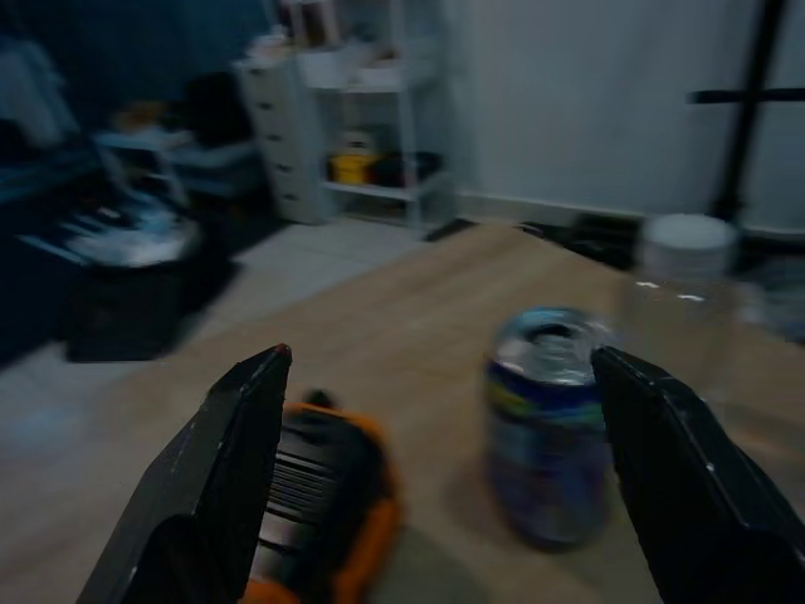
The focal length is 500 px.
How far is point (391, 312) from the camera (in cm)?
41.5
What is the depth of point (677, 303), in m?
0.224
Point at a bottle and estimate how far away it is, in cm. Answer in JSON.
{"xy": [677, 307], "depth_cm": 22.5}
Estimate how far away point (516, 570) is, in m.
0.222
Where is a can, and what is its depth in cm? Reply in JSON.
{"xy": [546, 434], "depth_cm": 18.9}
